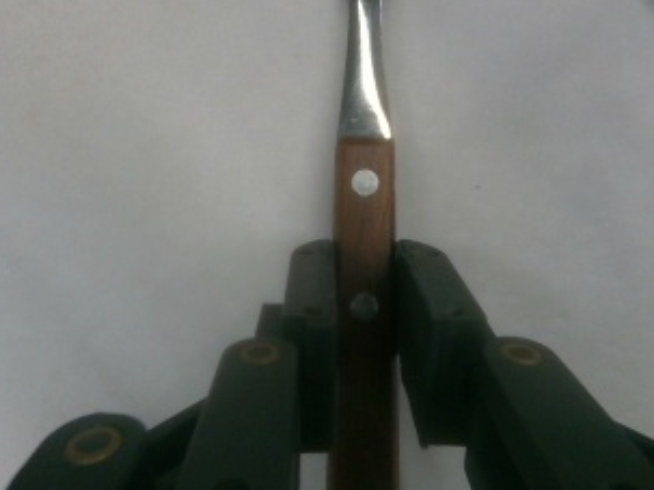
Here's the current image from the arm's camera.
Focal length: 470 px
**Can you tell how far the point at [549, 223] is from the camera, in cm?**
11.6

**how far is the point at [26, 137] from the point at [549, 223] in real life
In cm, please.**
13.3

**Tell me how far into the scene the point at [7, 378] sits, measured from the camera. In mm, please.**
117

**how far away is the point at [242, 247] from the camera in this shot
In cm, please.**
11.7

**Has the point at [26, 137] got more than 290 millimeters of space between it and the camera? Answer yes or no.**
No.

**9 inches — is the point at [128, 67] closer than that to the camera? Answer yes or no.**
Yes.

